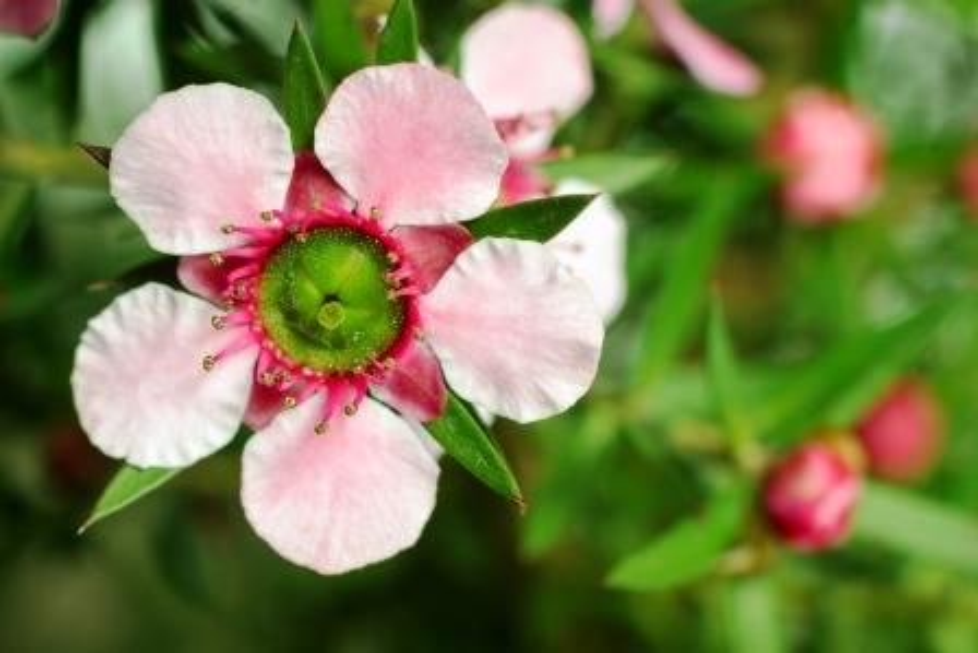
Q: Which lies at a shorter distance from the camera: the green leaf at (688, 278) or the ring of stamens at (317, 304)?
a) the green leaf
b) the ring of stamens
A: b)
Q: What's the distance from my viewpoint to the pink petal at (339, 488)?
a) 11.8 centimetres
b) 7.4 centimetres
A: b)
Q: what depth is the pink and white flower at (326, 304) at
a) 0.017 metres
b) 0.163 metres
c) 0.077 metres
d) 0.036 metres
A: c)
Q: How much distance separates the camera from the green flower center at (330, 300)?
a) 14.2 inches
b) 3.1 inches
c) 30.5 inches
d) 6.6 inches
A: b)
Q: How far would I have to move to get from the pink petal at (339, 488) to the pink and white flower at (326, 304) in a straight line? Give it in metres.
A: 0.007 metres
